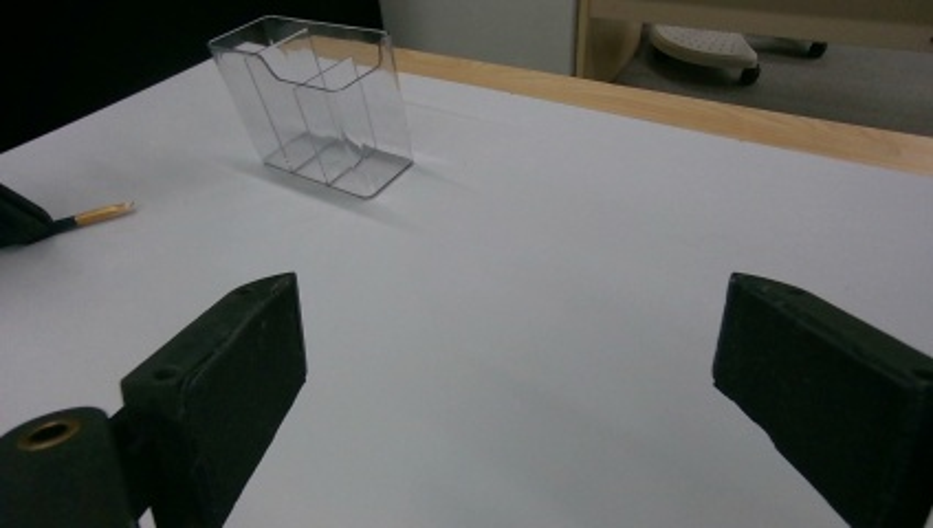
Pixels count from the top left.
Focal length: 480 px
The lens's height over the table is 20.7 cm.
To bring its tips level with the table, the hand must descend 12.3 cm.
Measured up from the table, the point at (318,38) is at 9.0 cm.
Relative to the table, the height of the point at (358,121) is 5.8 cm.
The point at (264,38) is 8.9 cm above the table.
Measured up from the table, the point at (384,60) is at 8.7 cm.
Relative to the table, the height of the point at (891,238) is 0.0 cm.
